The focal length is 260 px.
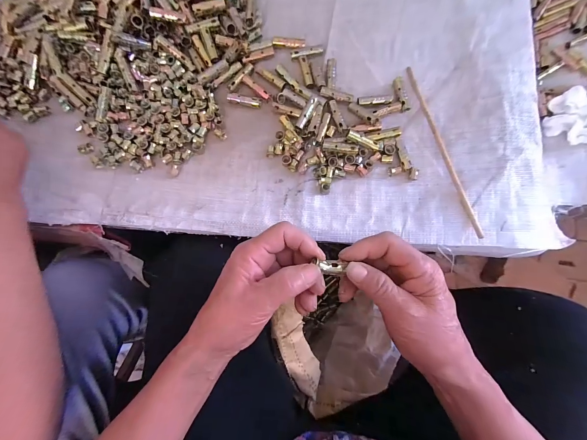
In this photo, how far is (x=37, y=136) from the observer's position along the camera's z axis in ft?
1.053

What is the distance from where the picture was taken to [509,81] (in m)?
0.296

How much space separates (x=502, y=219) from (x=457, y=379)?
0.169m

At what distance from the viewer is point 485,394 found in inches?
7.89

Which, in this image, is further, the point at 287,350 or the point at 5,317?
the point at 287,350

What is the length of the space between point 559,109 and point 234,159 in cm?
39.3

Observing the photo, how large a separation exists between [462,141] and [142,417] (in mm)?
413

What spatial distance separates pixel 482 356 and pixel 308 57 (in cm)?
49.2

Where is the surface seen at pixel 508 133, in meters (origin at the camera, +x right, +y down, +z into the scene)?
(0.238, -0.096, 0.285)

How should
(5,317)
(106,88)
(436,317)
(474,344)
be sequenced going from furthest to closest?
(474,344), (106,88), (5,317), (436,317)

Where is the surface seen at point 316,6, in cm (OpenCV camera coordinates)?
(3.0, -28.0, 33.5)

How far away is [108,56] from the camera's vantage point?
30.8cm

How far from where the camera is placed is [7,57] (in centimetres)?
31.2

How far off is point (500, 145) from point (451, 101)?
2.96 inches

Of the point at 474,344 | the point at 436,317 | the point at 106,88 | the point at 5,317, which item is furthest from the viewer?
the point at 474,344

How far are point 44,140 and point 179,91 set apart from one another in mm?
181

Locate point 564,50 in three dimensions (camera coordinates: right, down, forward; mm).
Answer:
(339, -212, 322)

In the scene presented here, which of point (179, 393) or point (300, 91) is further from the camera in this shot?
point (300, 91)

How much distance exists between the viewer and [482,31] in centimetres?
31.0

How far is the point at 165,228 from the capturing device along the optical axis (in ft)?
0.960

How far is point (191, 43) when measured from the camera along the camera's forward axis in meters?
0.317

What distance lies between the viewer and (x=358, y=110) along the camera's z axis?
0.994 feet

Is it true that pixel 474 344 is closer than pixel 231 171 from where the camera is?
No
